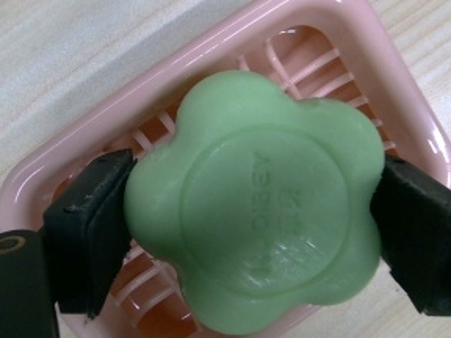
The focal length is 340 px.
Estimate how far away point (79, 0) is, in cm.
11.8
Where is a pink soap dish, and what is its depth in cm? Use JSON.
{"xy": [307, 36], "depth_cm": 11.7}
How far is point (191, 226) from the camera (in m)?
0.073
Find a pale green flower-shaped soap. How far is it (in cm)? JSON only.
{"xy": [249, 193], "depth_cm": 7.3}
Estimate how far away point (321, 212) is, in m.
0.075
